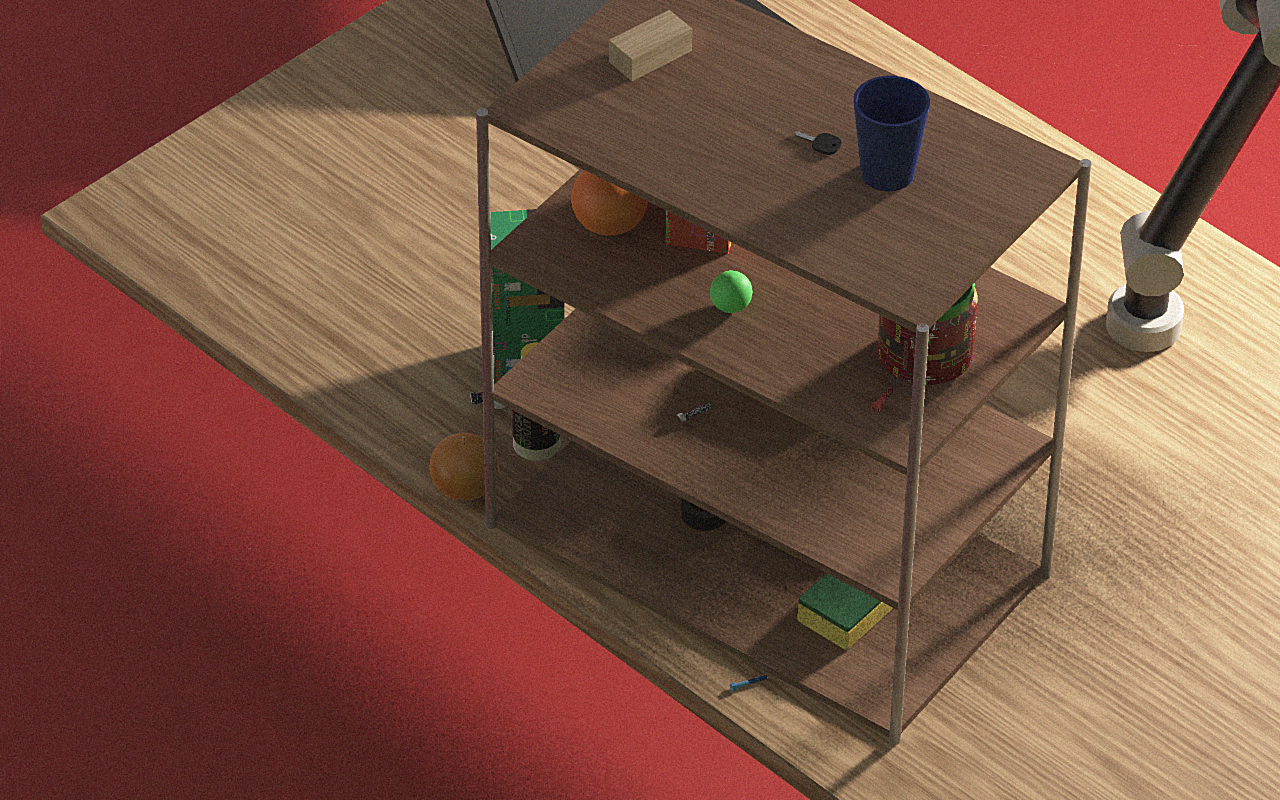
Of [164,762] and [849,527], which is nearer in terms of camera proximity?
[849,527]

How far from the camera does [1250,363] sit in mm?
4939

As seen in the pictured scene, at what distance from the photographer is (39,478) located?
576.9cm

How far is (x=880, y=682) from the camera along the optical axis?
460.2cm

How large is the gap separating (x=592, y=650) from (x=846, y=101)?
4.388 ft

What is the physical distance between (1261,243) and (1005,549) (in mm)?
1466

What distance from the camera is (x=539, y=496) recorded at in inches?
188.16

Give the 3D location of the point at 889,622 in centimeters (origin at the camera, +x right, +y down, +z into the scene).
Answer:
(24.7, 22.0, 465.9)

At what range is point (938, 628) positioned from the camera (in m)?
4.65

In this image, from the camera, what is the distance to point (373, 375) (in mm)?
4917

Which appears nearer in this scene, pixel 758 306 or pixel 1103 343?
pixel 758 306

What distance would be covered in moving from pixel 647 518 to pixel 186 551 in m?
1.08

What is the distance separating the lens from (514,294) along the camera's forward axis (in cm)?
480.8

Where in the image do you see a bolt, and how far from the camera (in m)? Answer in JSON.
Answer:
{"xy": [692, 413], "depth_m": 4.598}

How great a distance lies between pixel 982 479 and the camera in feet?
14.92

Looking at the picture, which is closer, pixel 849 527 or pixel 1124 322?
pixel 849 527

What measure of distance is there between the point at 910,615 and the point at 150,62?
6.604ft

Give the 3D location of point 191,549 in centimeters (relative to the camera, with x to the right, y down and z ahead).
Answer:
(-54.1, 18.0, 568.5)

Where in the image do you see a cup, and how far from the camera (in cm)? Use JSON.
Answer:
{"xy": [889, 130], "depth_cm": 423.7}
